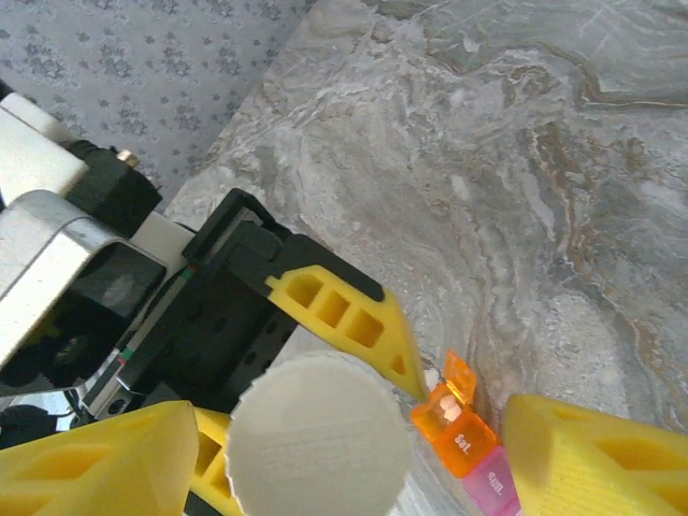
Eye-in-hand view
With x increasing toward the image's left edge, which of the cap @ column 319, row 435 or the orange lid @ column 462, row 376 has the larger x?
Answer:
the cap
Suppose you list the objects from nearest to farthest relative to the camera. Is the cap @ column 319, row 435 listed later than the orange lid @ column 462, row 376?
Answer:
no
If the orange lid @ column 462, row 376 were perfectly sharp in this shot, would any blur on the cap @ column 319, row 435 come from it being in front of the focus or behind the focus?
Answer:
in front of the focus
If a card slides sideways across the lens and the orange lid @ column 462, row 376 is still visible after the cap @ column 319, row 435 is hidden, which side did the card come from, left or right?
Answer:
left
